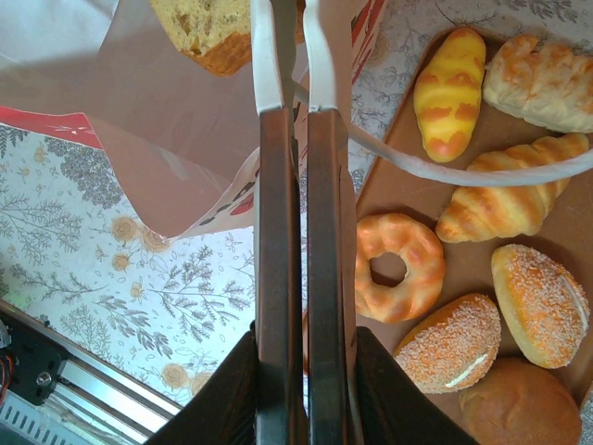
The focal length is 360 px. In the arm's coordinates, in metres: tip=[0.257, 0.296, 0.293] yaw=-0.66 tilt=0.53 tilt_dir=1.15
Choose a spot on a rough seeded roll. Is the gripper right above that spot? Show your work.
Rough seeded roll: at (447, 352)
Going straight down, the gripper lands at: (305, 346)
Offset right in the image ~ 0.091 m
Offset up in the image ~ -0.067 m
Image right, in the arm's axes = (cos(yaw), sin(yaw)) = (cos(-0.66), sin(-0.66)) = (0.790, -0.613)
Image up, in the arm's axes = (-sin(yaw), cos(yaw)) = (0.613, 0.790)
Move = offset right * image right + offset up * image up = 0.091 * (0.790, -0.613) + (-0.067) * (0.613, 0.790) = (0.031, -0.109) m
New position = tip + move = (0.257, 0.296) + (0.031, -0.109) = (0.288, 0.187) m
Distance to move = sqrt(0.031**2 + (-0.109)**2) = 0.113 m
Lined up (within 0.02 m)? 0.113 >= 0.02, so no
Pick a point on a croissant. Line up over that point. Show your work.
Croissant: at (480, 213)
Going straight down, the gripper lands at: (305, 346)
Offset right in the image ~ 0.124 m
Offset up in the image ~ 0.051 m
Image right, in the arm's axes = (cos(yaw), sin(yaw)) = (cos(-0.66), sin(-0.66)) = (0.790, -0.613)
Image up, in the arm's axes = (-sin(yaw), cos(yaw)) = (0.613, 0.790)
Move = offset right * image right + offset up * image up = 0.124 * (0.790, -0.613) + 0.051 * (0.613, 0.790) = (0.129, -0.036) m
New position = tip + move = (0.257, 0.296) + (0.129, -0.036) = (0.386, 0.260) m
Distance to move = sqrt(0.129**2 + (-0.036)**2) = 0.134 m
Lined up before moving (within 0.02 m)? 0.134 >= 0.02, so no
